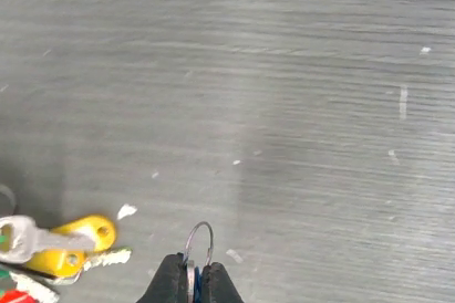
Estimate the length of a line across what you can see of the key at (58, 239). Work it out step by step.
Actual size ≈ 4.4 cm
Endpoints: (8, 239), (94, 239)
Size in the image = 94 - 8 = 86 px
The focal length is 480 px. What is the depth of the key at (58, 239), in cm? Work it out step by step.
Depth = focal length * actual size / size in the image = 480 * 4.4 / 86 = 24.6 cm
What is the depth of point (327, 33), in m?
0.228
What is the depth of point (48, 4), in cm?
25.1
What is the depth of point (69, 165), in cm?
26.7
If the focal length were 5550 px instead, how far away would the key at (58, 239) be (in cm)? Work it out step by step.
Depth = focal length * actual size / size in the image = 5550 * 4.4 / 86 = 284.0 cm
